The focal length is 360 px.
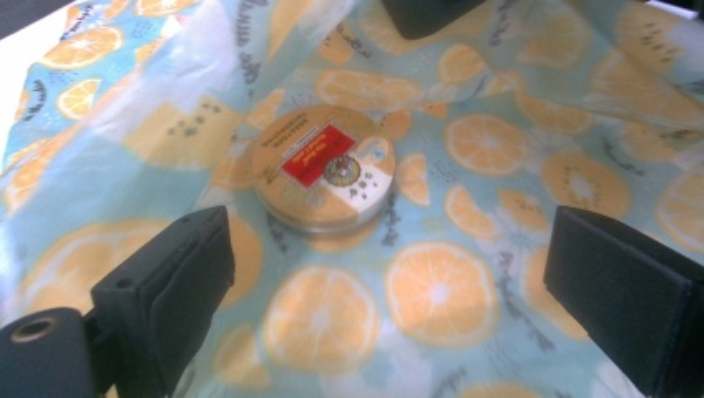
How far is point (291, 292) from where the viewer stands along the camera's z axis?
163 mm

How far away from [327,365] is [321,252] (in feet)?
0.164

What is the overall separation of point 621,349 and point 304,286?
120 mm

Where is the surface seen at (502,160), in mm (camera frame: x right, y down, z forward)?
(86, -22, 204)

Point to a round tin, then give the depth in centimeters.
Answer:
[322, 176], 16.8 centimeters

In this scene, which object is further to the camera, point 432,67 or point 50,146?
point 432,67

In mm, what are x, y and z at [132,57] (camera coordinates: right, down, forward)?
(-141, -91, 230)

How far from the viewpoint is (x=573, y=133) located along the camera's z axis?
21.5 centimetres

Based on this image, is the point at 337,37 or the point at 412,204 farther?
the point at 337,37

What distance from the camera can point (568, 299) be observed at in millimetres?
85

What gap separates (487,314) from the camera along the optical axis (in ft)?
0.525

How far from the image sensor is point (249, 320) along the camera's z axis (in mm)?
156

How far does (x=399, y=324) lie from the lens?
157 millimetres

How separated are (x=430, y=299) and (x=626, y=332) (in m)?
0.097

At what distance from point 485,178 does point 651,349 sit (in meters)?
0.140

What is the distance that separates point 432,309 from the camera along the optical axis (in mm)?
161

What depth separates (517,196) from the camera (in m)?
0.192

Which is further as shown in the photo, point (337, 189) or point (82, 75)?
point (82, 75)
